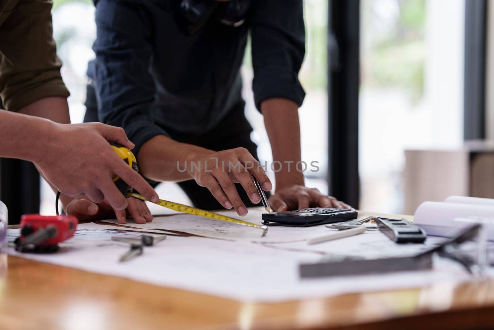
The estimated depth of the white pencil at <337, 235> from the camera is 109 cm.
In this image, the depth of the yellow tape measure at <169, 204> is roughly 123 cm.
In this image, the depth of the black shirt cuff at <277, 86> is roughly 165 cm.
